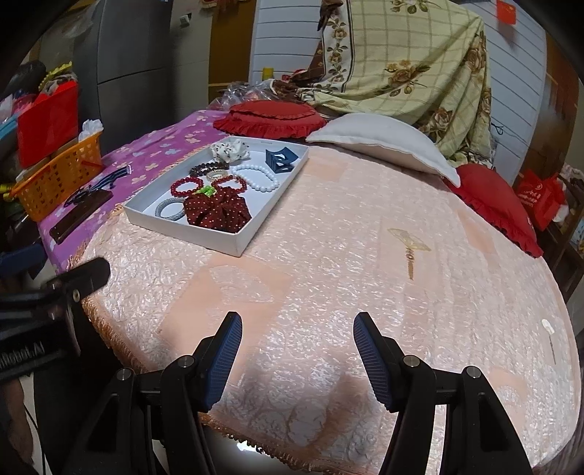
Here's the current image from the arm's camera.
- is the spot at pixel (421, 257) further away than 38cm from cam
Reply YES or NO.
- NO
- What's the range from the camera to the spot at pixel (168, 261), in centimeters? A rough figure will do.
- About 24cm
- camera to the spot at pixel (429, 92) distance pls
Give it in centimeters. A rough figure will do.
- About 64cm
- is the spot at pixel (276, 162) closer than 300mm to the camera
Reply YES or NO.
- NO
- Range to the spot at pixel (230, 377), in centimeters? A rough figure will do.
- About 16cm
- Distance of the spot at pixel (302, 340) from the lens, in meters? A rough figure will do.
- About 0.20m
